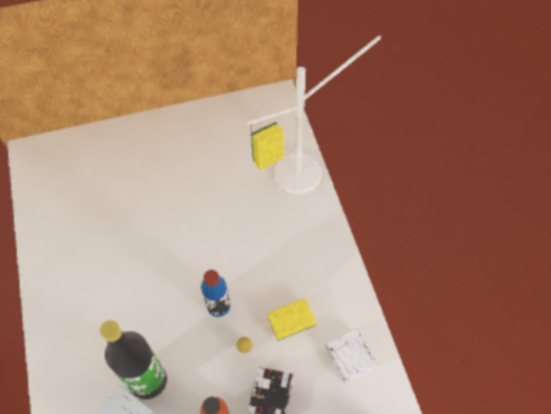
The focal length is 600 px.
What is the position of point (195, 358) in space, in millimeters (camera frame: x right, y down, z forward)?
(-163, 309, 1203)

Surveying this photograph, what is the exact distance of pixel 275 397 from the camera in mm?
1131

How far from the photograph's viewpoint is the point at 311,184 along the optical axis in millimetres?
1403

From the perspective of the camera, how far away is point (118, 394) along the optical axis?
1101 mm

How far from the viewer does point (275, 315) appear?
1.217 metres

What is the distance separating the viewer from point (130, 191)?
1416 mm

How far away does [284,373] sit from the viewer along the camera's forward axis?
1.156m

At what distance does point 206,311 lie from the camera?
4.121 feet

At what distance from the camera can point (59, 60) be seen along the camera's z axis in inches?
52.78

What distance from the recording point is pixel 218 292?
1156mm

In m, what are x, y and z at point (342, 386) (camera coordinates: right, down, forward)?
(0.134, 0.356, 1.169)

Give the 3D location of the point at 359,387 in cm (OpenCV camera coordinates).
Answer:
(16.8, 35.8, 116.7)
